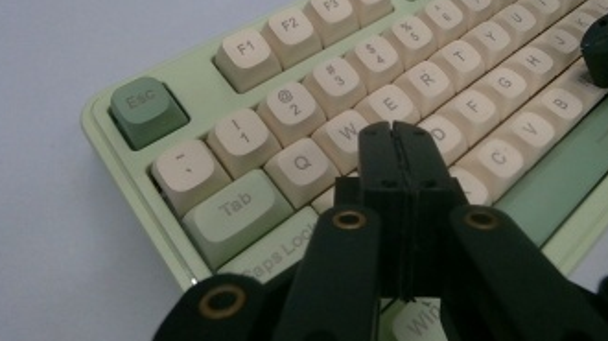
### The keyboard at 430,45 is the goal: which vertical direction on screen gets the green Esc key at 148,113 there?
Up

### Is the green Esc key at 148,113 too wide to fit between gripper fingers that open to 32 millimetres? Return a boolean.
False

### The green Esc key at 148,113 stays put; if you carried the keyboard at 430,45 there, would you move it right or left across the image?
Left

